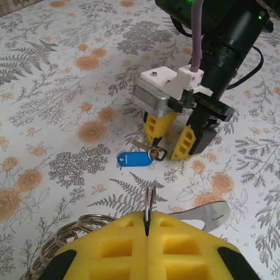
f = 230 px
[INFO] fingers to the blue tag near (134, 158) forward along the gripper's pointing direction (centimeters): 20
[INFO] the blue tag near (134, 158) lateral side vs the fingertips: left
